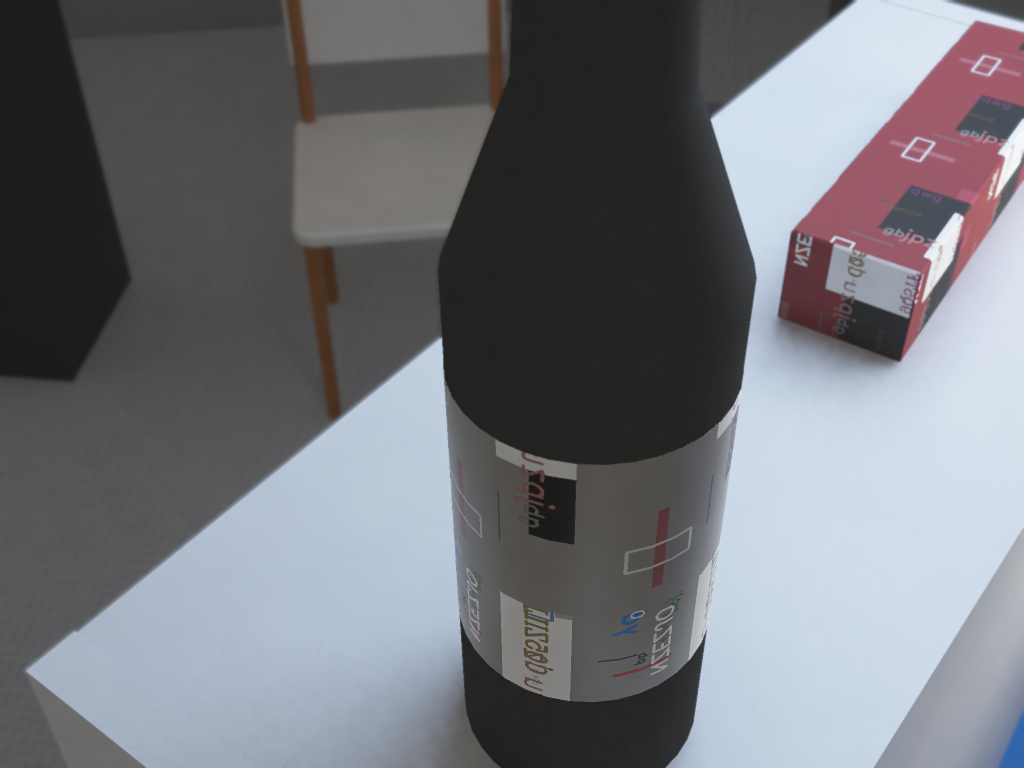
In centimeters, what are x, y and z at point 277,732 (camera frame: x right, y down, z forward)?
(-6.0, 8.9, 33.0)

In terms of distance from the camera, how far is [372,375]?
2726mm

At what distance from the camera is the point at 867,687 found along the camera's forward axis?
1.107 feet

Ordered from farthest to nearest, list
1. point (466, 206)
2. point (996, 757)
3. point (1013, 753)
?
1. point (1013, 753)
2. point (996, 757)
3. point (466, 206)

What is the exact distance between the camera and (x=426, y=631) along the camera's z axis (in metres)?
0.353

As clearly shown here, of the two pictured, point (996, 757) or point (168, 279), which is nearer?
point (996, 757)

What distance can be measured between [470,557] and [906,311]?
8.07 inches

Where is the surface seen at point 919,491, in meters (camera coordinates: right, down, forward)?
(0.122, 0.032, 0.389)

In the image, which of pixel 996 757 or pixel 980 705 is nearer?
pixel 980 705

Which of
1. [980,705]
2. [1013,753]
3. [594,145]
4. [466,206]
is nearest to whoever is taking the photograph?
[594,145]

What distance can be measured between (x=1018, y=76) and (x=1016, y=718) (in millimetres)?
481

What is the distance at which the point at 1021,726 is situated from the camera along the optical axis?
991 mm

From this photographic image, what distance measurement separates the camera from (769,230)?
0.489 meters

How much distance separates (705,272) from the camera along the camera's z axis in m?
0.223

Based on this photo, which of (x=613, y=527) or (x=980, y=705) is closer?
(x=613, y=527)

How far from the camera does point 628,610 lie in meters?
0.268

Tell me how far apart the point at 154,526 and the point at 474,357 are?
2297mm

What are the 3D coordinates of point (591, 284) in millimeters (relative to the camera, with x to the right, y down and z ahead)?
(13, -17, 217)

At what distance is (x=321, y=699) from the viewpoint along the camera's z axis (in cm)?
33.7

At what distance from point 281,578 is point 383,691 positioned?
0.050 meters

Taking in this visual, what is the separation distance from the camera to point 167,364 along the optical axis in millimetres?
2760

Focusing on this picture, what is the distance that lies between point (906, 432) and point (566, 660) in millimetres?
177

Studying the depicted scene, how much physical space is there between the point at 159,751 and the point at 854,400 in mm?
236
